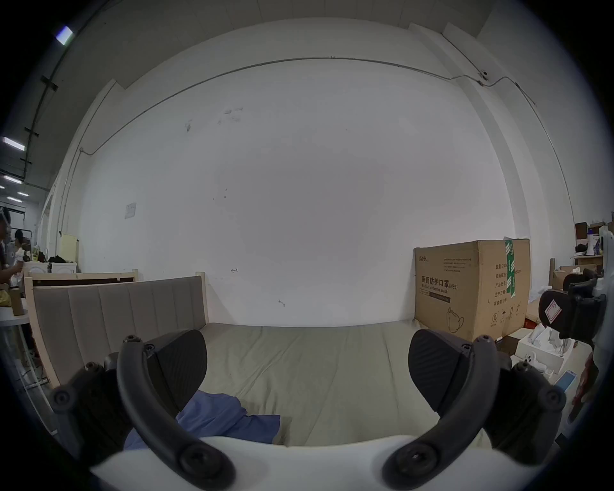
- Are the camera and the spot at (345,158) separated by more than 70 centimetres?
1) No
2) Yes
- 2
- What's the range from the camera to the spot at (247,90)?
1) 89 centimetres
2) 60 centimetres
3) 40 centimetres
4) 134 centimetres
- 4
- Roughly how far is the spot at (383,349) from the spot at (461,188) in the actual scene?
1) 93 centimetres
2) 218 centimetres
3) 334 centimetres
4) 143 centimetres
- 4
